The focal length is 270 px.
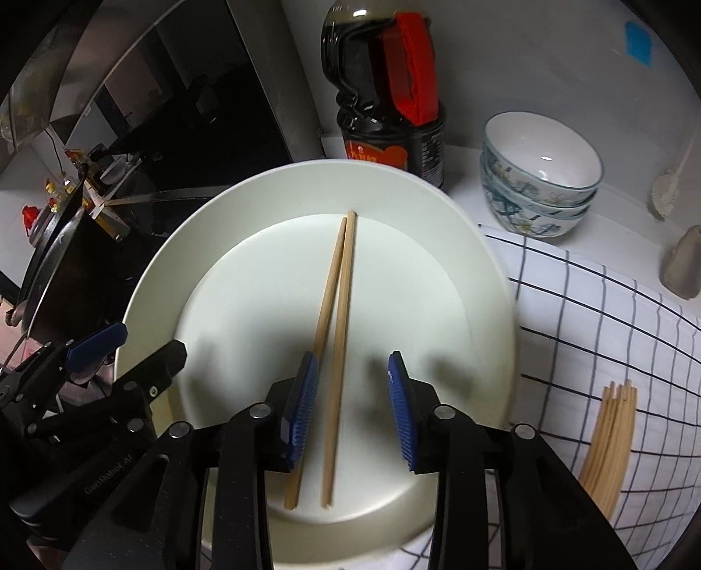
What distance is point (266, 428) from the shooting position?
7.1 cm

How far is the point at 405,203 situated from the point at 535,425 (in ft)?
0.647

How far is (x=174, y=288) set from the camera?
0.728 feet

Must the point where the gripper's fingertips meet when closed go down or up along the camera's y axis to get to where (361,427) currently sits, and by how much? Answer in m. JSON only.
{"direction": "down", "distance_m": 0.046}

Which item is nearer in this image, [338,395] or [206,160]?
[338,395]

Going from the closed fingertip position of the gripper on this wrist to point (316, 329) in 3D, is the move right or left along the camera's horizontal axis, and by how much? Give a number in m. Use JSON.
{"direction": "left", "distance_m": 0.027}

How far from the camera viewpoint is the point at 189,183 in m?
0.375

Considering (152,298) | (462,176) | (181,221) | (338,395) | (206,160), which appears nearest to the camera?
(338,395)

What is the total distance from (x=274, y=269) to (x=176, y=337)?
0.120m

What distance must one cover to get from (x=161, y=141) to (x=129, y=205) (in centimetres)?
33.8

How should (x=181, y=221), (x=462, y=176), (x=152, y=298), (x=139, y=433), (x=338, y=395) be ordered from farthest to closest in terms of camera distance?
(x=181, y=221)
(x=462, y=176)
(x=152, y=298)
(x=338, y=395)
(x=139, y=433)

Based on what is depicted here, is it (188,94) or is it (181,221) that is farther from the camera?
(181,221)

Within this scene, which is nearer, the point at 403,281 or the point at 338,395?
the point at 338,395

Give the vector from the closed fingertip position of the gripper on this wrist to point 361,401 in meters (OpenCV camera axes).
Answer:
(0.005, 0.030, 0.039)

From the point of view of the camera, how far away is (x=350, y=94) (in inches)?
6.68

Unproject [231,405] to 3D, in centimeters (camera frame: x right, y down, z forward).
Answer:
(-9.3, 8.1, 18.2)

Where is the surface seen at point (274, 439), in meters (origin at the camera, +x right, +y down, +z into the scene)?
(-0.023, 0.041, 0.069)

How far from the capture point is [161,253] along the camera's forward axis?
0.201 meters

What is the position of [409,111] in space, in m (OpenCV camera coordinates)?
(0.045, -0.147, 0.171)

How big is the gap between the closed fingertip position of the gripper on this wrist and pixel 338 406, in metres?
0.052

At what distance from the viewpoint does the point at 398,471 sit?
142mm

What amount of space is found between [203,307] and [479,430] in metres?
0.244

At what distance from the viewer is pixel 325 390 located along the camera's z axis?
0.175 metres

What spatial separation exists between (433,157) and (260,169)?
216mm

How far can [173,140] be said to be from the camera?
287mm

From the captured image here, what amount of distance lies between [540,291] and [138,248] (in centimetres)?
48.8

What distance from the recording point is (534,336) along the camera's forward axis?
181 mm
